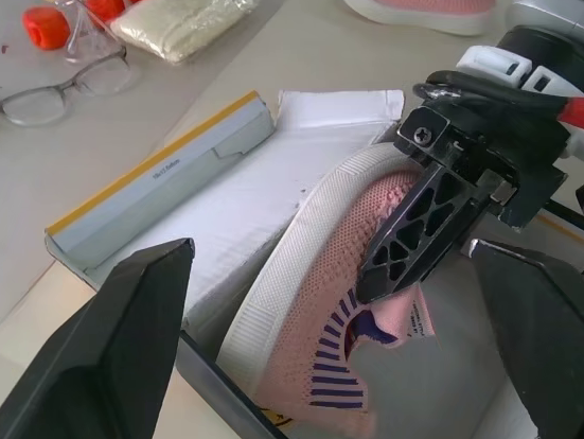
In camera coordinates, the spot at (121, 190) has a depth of 0.23 m.
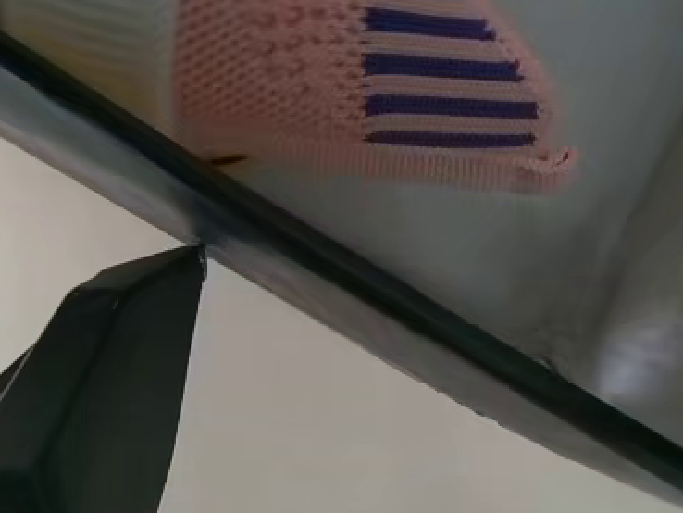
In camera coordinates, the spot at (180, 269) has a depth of 0.09 m.
